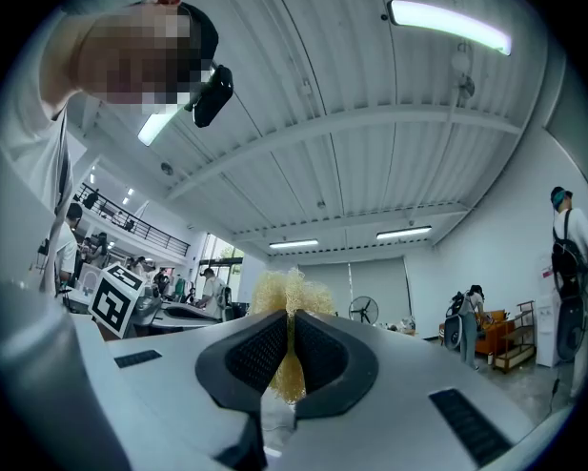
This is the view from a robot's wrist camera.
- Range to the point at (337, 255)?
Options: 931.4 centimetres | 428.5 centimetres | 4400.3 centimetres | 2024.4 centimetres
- 428.5 centimetres
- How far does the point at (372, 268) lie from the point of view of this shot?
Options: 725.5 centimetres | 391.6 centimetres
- 391.6 centimetres
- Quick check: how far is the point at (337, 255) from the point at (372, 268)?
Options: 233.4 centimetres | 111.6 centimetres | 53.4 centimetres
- 111.6 centimetres
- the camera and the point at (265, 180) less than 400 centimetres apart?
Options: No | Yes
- Yes
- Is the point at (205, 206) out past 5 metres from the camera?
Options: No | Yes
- No
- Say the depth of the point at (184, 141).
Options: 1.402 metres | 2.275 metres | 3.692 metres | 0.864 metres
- 1.402 metres
